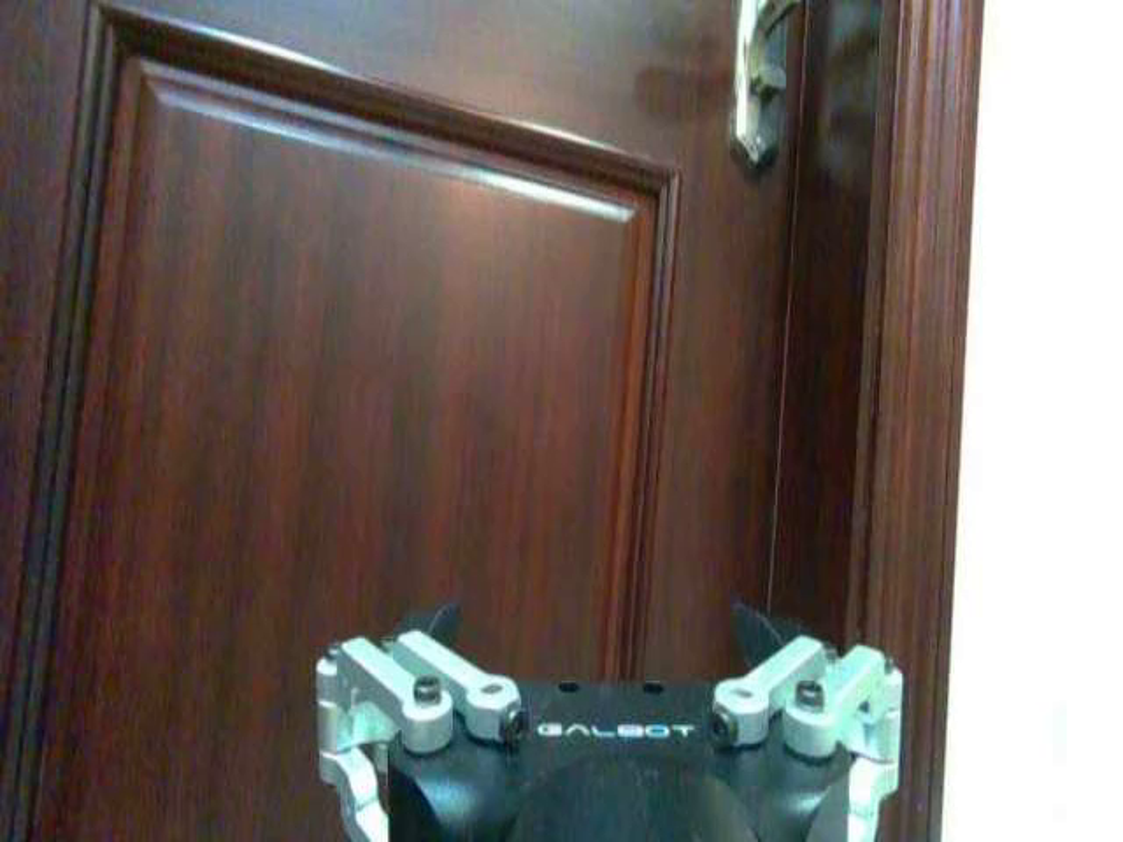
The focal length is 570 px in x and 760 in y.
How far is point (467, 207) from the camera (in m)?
0.469
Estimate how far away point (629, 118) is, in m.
0.503
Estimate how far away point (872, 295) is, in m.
0.443
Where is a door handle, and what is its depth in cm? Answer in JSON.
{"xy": [762, 48], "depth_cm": 52.1}
